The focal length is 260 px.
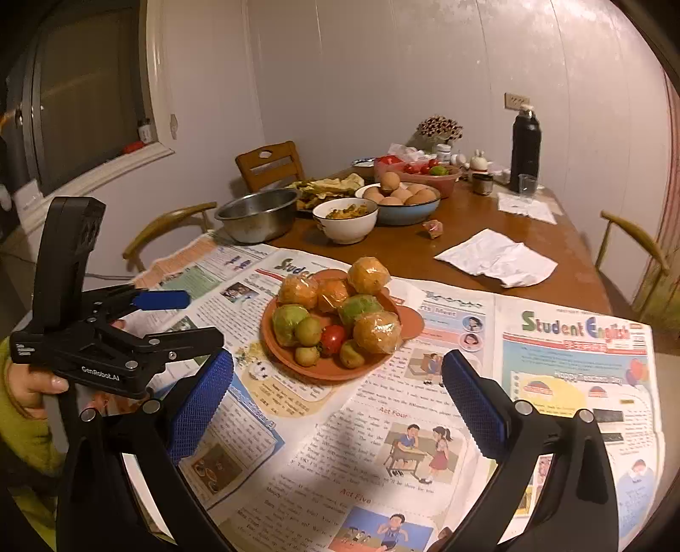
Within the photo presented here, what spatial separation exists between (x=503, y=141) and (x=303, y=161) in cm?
106.5

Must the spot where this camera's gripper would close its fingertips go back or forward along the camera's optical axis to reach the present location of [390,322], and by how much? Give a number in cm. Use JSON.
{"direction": "forward", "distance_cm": 8.2}

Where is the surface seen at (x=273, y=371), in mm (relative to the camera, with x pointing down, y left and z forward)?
(92, 64, 246)

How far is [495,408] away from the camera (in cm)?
6.4

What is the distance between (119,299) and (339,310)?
0.217 m

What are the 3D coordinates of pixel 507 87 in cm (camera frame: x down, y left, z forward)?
(-82.1, -72.6, 69.8)

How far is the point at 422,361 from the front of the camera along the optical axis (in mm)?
236

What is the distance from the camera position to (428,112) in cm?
94.6

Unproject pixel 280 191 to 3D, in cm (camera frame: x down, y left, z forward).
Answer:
(-20.6, 13.2, 57.2)

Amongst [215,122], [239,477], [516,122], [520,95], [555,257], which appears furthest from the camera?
[215,122]

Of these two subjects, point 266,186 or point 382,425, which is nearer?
point 382,425

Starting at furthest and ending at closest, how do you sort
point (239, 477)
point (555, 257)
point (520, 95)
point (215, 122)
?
point (215, 122) → point (520, 95) → point (555, 257) → point (239, 477)

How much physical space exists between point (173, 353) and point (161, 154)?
1.169m

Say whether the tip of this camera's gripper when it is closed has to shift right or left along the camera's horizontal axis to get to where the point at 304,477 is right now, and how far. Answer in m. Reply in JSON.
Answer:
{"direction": "left", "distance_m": 0.026}

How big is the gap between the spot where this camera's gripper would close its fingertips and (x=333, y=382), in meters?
0.115

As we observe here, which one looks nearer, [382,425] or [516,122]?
[382,425]

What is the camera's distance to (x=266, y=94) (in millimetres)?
1193

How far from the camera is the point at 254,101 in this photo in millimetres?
1212

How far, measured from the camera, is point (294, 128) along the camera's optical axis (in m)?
1.272

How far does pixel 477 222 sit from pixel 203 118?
1.273 m

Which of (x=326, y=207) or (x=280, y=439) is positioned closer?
(x=280, y=439)

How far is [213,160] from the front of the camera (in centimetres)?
112.8

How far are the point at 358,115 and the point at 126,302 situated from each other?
1273 mm

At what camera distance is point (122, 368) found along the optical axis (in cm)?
8.9

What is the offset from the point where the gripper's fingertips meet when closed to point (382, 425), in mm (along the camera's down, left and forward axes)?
(82, -36, 58)

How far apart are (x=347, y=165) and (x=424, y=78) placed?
24.45 inches

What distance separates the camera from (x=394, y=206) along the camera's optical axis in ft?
1.492
